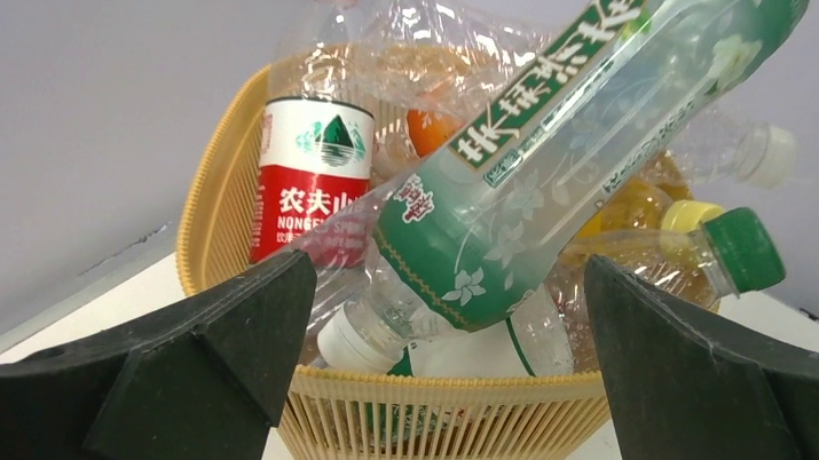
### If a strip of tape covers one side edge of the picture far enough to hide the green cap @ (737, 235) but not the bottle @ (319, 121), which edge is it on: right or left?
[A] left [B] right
B

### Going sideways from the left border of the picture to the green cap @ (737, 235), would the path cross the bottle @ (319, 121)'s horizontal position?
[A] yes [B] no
A

